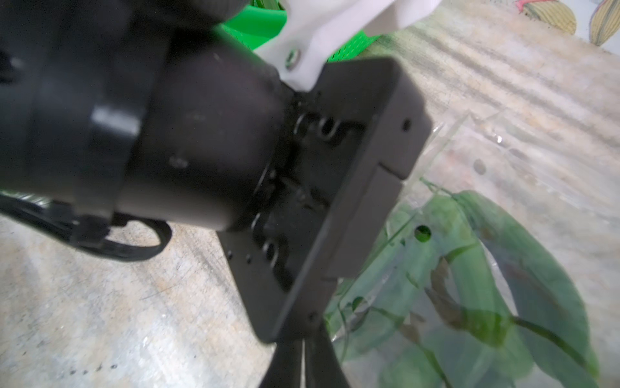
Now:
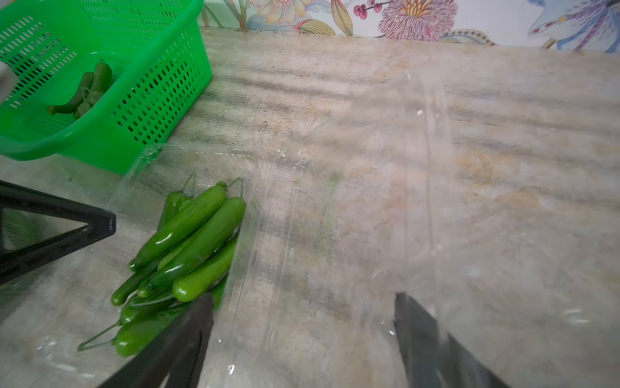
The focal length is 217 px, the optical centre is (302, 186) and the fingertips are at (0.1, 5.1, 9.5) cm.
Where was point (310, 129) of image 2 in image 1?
[529, 148]
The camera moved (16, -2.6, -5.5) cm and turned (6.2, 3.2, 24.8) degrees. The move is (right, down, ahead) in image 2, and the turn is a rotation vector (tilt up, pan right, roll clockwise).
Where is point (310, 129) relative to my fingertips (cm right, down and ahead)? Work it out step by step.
In image 1: (529, 148)
Lens distortion: small
With the camera's turn undone = (529, 148) rotated by (-6.2, -3.2, -24.8) degrees = (470, 91)
Disparity in x = 470 − 310 = 160 px
Pixels from centre = 470 − 302 = 168 px
Depth = (focal length × move right − pixels from centre × move ahead) ÷ disparity = (217 × 16 − 168 × (-5.5)) ÷ 160 = (3472 − (-924)) ÷ 160 = 4396 ÷ 160 = 27.5 cm
Right of the camera ≈ 1.0 cm
Down from the camera ≈ -6.6 cm
From the fingertips = (right, down, depth) − fingertips = (1.0, -6.6, 27.5) − (0.1, 5.1, 9.5) = (0.9, -11.7, 18.0) cm
Between the fingers? no
